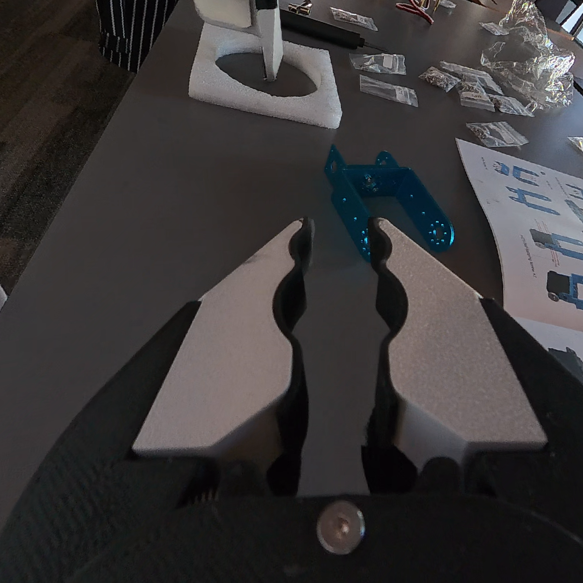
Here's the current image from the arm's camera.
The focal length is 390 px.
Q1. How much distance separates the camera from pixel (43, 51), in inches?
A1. 85.7

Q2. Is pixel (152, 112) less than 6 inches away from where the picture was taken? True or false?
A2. false

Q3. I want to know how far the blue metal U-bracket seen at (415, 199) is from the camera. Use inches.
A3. 10.0

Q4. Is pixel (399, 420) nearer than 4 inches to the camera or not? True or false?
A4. true

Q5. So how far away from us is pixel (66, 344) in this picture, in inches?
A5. 6.8

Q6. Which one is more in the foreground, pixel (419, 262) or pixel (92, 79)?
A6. pixel (419, 262)

